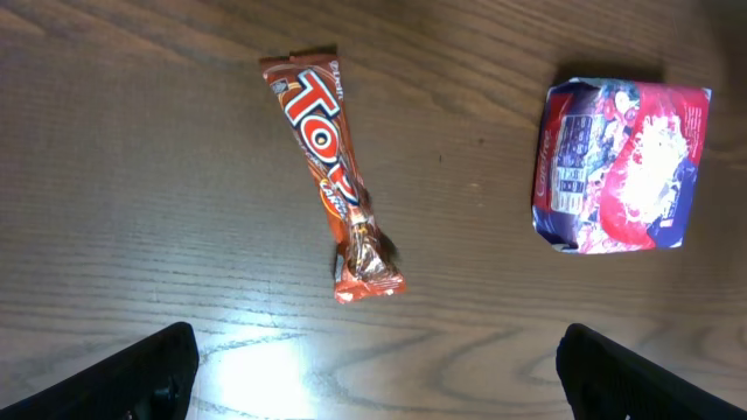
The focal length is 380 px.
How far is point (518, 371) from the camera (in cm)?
35.8
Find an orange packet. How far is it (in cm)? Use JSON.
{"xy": [301, 75], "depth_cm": 23.4}
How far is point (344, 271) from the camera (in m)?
0.265
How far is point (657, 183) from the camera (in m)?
0.290
